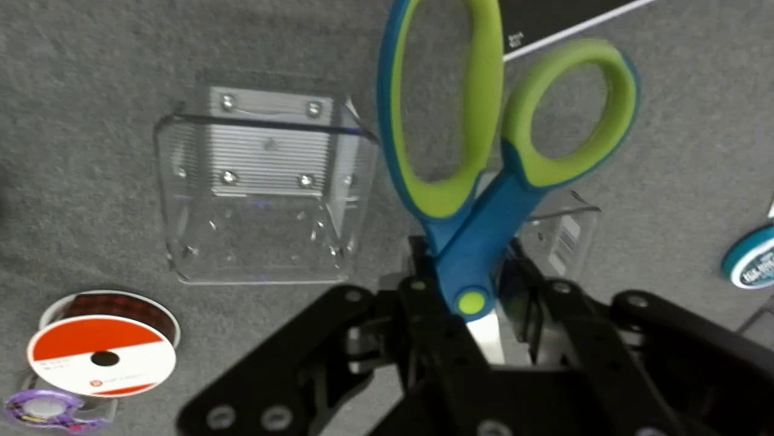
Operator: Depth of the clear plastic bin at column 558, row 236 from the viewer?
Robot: Relative to the camera, the clear plastic bin at column 558, row 236 sits at a depth of 33.2 cm.
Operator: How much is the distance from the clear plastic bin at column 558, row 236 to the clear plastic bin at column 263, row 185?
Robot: Between the clear plastic bin at column 558, row 236 and the clear plastic bin at column 263, row 185, the distance is 21.8 cm.
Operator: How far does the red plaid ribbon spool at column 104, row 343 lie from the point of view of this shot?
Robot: In camera coordinates, the red plaid ribbon spool at column 104, row 343 has a depth of 33.6 cm.
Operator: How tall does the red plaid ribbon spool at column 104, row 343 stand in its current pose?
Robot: The red plaid ribbon spool at column 104, row 343 rises 2.8 cm from the table.
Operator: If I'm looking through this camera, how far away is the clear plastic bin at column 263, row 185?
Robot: The clear plastic bin at column 263, row 185 has a depth from the camera of 30.6 cm.
